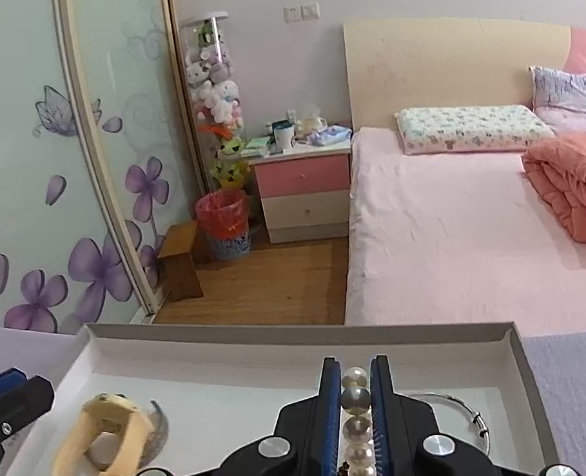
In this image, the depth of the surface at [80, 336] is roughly 28.7 centimetres.
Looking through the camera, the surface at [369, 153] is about 158.8 centimetres away.
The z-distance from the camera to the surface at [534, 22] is 153.9 centimetres.
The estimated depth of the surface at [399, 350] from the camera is 23.7 centimetres.
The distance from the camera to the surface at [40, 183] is 108.4 centimetres.
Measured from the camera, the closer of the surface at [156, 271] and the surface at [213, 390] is the surface at [213, 390].
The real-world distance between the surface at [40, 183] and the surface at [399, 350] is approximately 125.2 centimetres.
